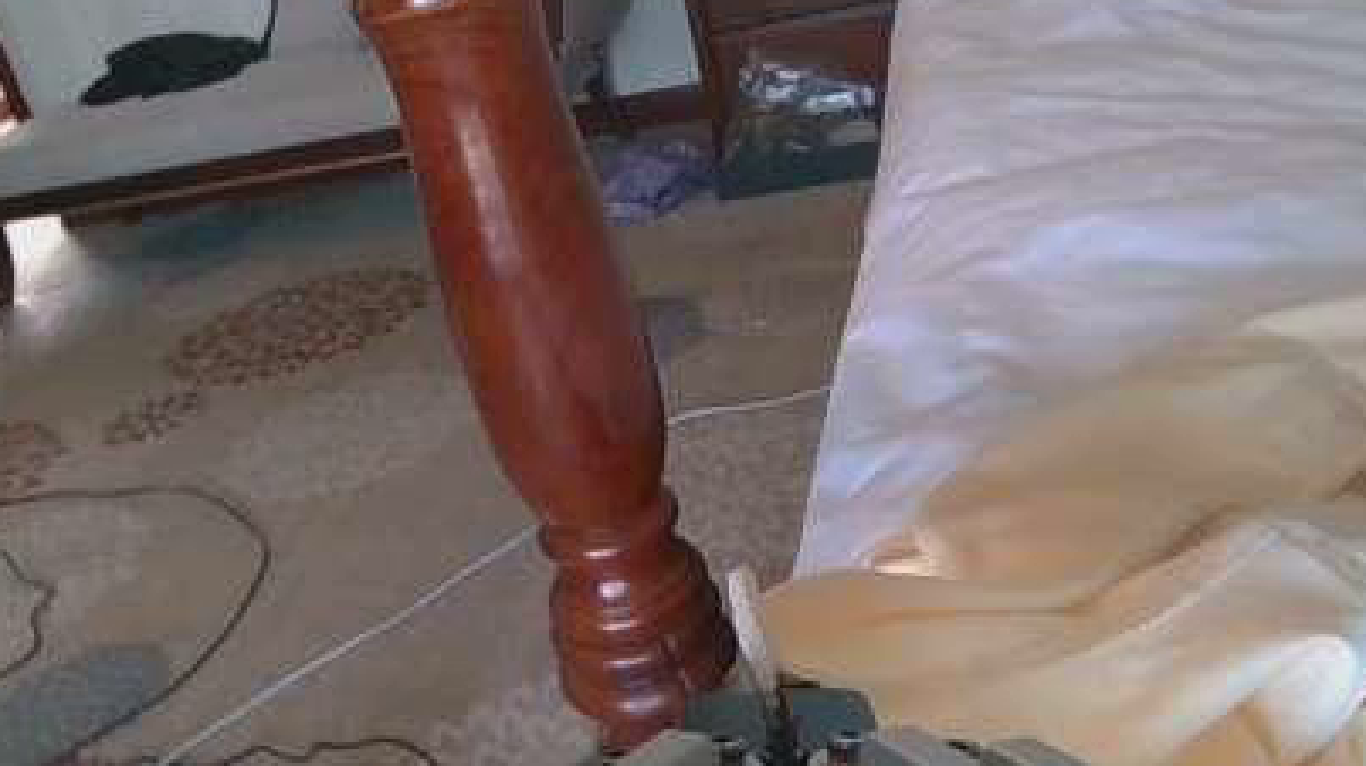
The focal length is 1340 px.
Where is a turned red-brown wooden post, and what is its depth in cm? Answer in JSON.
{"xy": [486, 188], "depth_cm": 63.3}
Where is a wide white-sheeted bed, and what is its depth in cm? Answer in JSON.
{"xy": [1228, 89], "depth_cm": 87.2}
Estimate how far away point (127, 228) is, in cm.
393.7
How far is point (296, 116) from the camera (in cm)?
313.8
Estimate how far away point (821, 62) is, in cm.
313.8
